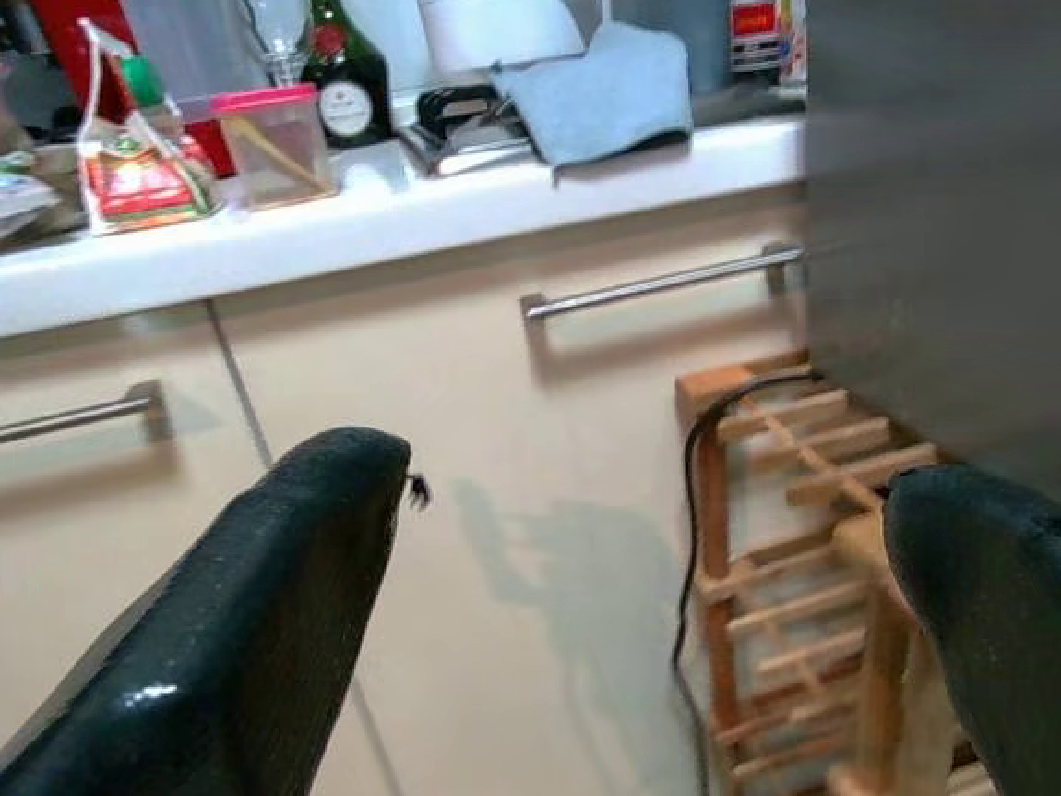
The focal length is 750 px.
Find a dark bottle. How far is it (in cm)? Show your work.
Position in the image: (344, 78)
Endpoints: (306, 62), (383, 58)
Apparent size = √((383 − 306)² + (62 − 58)²) = 77 px
Actual size ≈ 8.0 cm
Depth = focal length × actual size / apparent size = 750 × 8.0 / 77 = 77.9 cm
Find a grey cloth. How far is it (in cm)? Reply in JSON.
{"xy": [591, 89], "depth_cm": 49.3}
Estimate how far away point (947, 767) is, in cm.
35.2
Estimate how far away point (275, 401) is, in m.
0.48
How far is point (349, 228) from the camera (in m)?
0.43
